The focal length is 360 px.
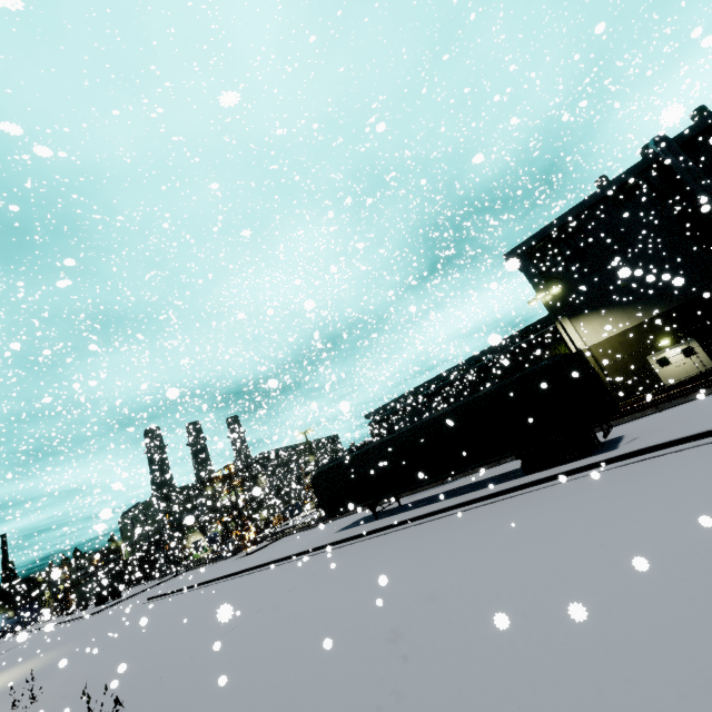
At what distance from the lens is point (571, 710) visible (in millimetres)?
3275

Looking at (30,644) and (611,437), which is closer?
(611,437)

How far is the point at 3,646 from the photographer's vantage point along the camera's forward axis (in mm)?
48875

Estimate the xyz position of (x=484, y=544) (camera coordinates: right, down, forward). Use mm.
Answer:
(3203, 4701, 8875)

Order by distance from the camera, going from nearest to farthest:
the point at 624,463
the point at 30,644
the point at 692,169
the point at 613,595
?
the point at 613,595 < the point at 624,463 < the point at 692,169 < the point at 30,644

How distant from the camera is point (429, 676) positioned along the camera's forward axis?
4617 millimetres

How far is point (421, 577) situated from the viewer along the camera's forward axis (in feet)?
27.5

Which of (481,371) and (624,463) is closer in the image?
(624,463)

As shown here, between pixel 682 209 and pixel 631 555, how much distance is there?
3109 cm

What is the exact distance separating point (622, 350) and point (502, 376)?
10.2 m

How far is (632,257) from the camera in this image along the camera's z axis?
27922 millimetres

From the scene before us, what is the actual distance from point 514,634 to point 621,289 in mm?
31621

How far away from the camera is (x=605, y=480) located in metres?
10.1

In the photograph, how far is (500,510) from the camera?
38.1 feet

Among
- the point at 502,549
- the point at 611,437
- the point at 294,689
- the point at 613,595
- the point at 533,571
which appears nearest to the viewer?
the point at 613,595

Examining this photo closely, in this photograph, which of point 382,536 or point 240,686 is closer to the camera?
point 240,686

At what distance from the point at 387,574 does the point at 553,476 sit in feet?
22.0

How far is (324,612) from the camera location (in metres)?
8.80

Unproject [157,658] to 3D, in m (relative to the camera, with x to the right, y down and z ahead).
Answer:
(-6.11, 9.30, 10.96)

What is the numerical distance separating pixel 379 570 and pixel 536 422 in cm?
798

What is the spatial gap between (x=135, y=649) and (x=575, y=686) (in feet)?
54.2

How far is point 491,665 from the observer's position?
4.33 metres

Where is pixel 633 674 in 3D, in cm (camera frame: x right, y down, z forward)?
(263, 302, 337)
